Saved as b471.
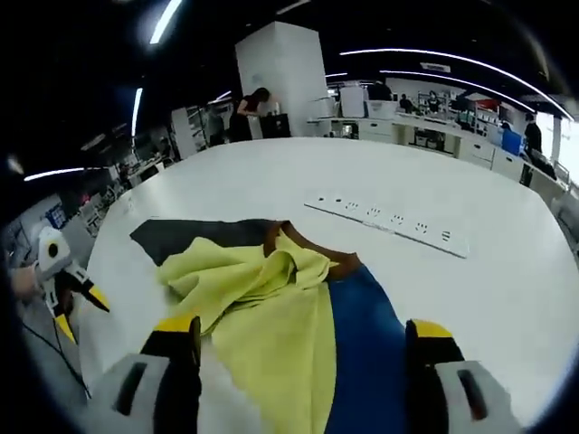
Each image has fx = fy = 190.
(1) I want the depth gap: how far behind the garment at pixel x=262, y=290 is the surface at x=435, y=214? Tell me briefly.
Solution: It's 0.105 meters farther away.
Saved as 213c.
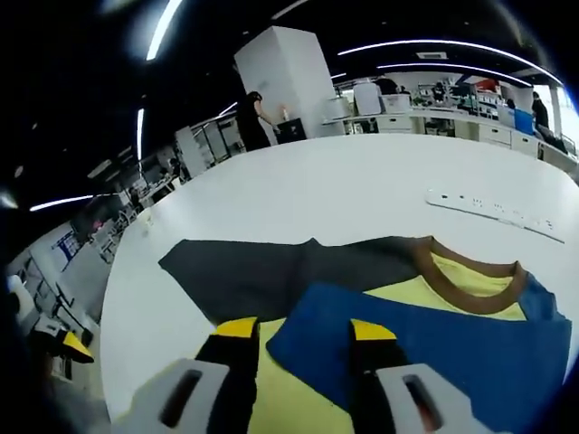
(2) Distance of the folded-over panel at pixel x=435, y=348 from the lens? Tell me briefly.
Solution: It's about 0.093 meters away.
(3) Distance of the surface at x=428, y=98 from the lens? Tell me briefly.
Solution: I'd say 3.238 meters.
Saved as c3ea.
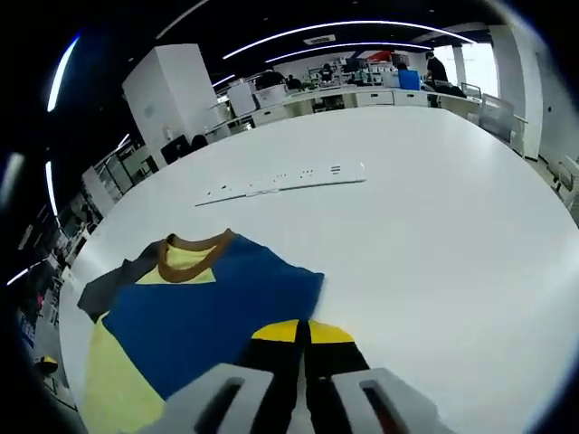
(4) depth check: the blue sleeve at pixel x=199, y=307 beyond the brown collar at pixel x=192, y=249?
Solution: no
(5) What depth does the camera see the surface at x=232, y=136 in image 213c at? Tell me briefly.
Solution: Estimated at 5.098 meters.
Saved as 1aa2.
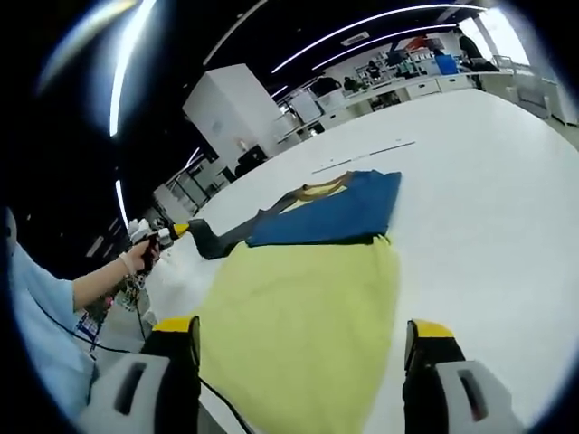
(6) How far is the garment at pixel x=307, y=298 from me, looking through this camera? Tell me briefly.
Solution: Around 0.208 meters.
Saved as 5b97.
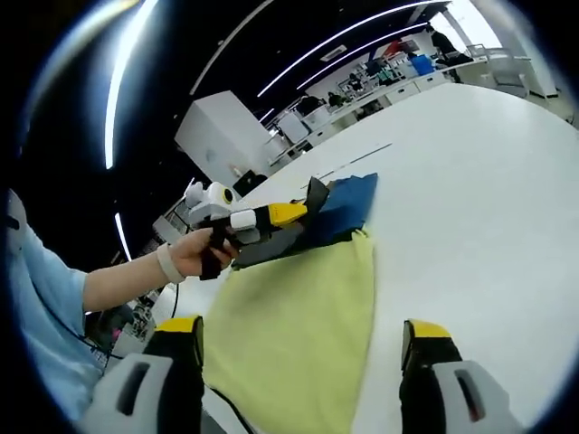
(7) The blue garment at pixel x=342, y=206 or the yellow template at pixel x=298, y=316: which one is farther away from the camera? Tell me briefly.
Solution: The blue garment, it's more distant.
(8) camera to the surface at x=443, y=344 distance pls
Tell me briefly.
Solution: It's about 0.061 meters away.
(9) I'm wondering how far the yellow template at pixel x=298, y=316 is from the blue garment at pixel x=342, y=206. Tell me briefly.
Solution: About 0.183 meters, straight-line.
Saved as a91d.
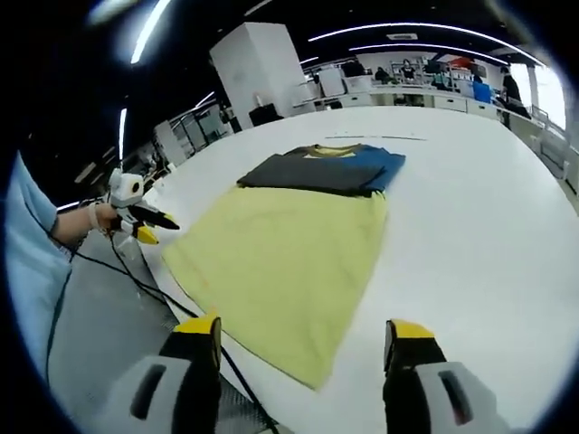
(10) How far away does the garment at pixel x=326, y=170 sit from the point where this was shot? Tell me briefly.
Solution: I'd say 0.339 meters.
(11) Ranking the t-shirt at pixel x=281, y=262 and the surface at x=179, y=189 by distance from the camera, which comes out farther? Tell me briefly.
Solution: I think the surface at x=179, y=189.
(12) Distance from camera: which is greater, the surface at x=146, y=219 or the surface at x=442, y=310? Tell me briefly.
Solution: My answer is the surface at x=146, y=219.
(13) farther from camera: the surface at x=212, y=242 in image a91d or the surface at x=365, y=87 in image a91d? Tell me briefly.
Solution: The surface at x=365, y=87 in image a91d lies farther out.
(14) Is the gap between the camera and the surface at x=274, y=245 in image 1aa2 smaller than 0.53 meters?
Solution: yes
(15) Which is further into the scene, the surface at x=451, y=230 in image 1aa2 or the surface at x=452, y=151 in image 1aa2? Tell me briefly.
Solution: The surface at x=452, y=151 in image 1aa2 is more distant.
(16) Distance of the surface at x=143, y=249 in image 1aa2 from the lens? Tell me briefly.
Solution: About 0.378 meters.
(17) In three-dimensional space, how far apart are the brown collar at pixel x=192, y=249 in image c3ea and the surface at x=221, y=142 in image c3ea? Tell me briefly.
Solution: Somewhere around 0.756 meters.
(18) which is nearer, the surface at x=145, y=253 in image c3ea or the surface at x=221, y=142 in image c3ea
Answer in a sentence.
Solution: The surface at x=145, y=253 in image c3ea is the nearer one.
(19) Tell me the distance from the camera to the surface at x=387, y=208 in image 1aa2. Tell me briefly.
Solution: About 0.230 meters.
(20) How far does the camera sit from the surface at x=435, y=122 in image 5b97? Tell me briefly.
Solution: It's about 0.308 meters away.
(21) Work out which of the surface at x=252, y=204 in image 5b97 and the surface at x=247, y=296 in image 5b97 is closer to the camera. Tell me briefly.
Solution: The surface at x=247, y=296 in image 5b97 sits closer.
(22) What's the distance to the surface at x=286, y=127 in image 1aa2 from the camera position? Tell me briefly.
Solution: 2.352 meters, roughly.
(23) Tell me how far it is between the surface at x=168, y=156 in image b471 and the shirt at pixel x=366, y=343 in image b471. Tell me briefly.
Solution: Roughly 5.925 meters.
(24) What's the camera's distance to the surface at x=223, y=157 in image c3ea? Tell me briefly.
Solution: Depth: 0.527 meters.
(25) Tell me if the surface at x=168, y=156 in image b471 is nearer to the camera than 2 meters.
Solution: no
